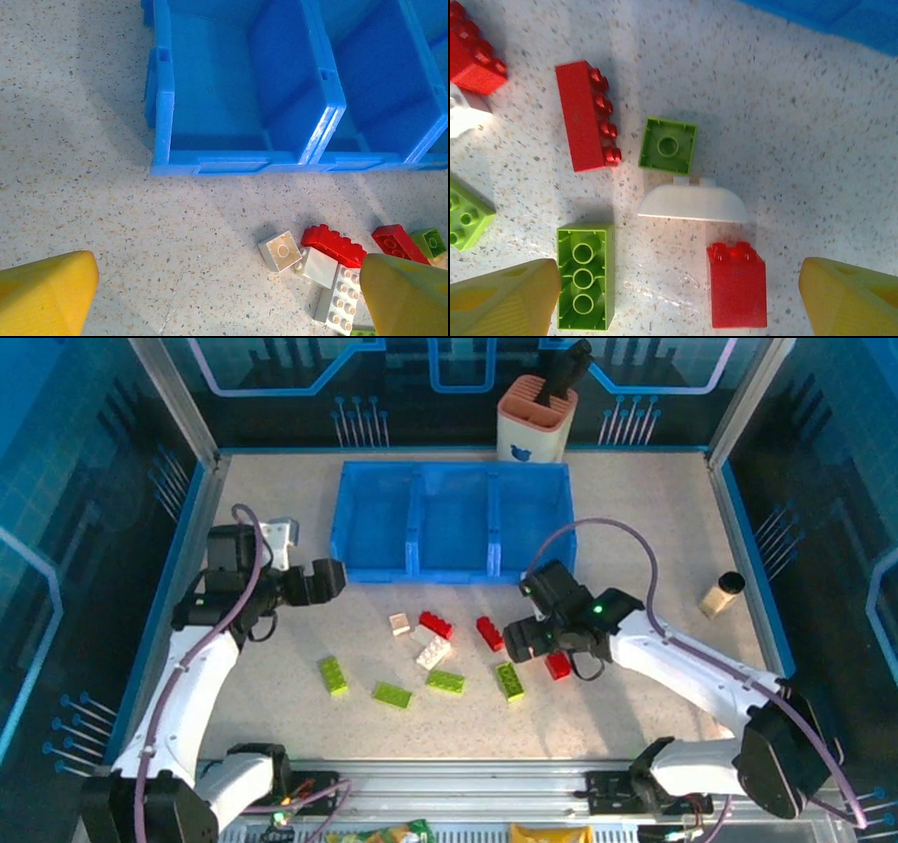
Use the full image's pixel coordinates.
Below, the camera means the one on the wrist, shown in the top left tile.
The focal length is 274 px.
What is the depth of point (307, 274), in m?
0.286
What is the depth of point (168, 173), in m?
0.253
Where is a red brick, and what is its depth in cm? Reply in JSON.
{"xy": [332, 245], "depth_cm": 29.1}
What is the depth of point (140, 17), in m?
0.331
